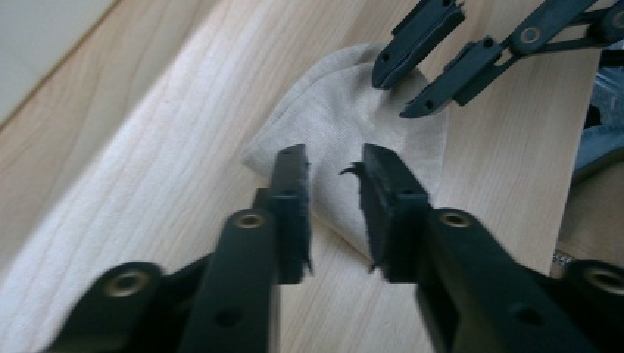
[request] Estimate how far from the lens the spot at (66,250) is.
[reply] It's 138 millimetres away.
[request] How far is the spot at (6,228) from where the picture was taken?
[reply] Looks like 136 millimetres.
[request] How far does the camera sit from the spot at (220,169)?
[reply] The spot at (220,169) sits about 157 millimetres away.
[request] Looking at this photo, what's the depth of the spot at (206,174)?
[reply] 156 millimetres.
